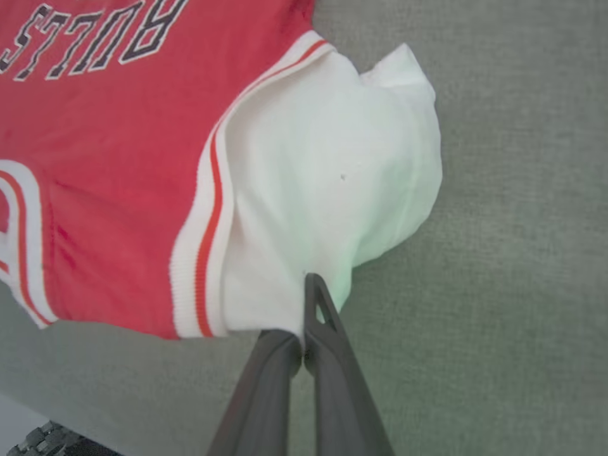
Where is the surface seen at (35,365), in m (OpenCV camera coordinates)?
(-0.185, 0.095, 0.207)

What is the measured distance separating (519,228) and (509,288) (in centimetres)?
2.7

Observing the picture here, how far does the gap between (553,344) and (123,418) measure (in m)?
0.230

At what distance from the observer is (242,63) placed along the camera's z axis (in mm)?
167

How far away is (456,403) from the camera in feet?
0.456

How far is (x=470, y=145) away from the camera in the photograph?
14.8 centimetres

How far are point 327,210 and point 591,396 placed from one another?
133mm

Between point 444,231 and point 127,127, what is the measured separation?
18.3 cm

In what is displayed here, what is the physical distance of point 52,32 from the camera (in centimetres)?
22.5

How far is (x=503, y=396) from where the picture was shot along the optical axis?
13.4cm

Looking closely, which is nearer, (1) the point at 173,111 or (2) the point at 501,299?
(2) the point at 501,299

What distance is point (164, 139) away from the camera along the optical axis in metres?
0.172

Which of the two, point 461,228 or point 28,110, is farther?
point 28,110

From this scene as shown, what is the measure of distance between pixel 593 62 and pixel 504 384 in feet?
0.504

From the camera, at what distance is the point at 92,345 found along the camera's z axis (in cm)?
19.3

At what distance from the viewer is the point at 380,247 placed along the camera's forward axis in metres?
0.139

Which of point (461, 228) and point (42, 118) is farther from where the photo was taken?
point (42, 118)

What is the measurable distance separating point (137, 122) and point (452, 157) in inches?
6.84

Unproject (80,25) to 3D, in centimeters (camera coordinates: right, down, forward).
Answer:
(-16.4, -14.9, 21.8)

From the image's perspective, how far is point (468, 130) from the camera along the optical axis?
0.149 meters

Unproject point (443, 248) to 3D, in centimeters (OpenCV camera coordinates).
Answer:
(6.5, 1.0, 14.6)
